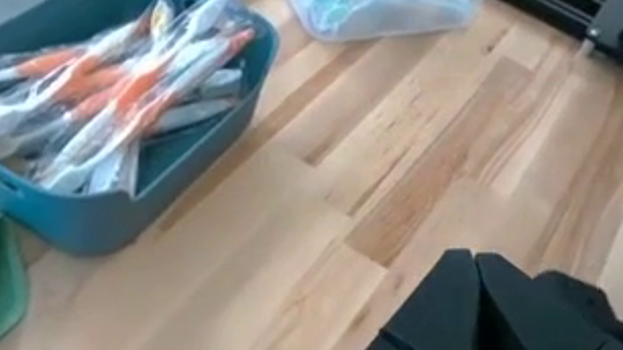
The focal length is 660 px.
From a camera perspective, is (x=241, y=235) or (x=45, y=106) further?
(x=241, y=235)

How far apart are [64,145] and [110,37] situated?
0.292 ft

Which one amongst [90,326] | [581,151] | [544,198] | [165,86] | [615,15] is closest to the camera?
[90,326]

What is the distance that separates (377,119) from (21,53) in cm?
26.9

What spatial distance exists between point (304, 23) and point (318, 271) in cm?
27.8

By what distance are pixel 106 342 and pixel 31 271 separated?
7.0cm

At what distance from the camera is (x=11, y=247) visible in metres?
0.44

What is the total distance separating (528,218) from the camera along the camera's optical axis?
513 millimetres

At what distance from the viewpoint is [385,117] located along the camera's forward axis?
56.9 cm

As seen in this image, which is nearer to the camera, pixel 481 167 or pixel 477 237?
pixel 477 237

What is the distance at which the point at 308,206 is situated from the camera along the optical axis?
1.623ft

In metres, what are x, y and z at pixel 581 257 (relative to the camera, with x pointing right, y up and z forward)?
(0.211, -0.064, 0.491)

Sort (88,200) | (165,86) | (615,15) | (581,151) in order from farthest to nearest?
(615,15) > (581,151) > (165,86) > (88,200)

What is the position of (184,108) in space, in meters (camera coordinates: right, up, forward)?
(-0.089, 0.048, 0.494)

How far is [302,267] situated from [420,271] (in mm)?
84

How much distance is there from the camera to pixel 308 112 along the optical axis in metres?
0.56

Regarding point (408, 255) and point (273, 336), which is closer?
point (273, 336)

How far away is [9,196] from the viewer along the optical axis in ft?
1.35

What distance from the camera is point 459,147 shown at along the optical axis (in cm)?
55.7

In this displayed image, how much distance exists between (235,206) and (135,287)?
90mm

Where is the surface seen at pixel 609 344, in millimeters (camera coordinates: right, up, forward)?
(32, -18, 68)

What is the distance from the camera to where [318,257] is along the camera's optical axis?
46.5 centimetres

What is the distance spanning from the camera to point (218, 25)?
490 millimetres
